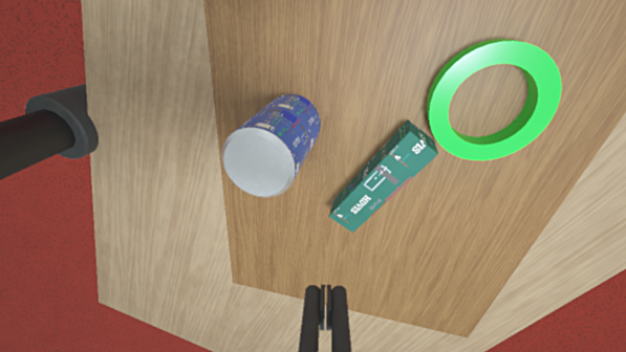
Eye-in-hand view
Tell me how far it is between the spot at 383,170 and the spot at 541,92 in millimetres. 155mm
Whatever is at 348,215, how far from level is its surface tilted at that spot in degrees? 0 deg
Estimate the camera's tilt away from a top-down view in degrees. 31 deg
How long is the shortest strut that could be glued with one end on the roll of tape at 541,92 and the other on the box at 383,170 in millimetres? 5mm
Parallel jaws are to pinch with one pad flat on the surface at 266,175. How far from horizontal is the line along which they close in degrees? 90 deg
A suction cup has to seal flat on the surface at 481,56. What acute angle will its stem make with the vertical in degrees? 0 deg
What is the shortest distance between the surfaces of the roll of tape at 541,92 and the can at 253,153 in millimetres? 116mm
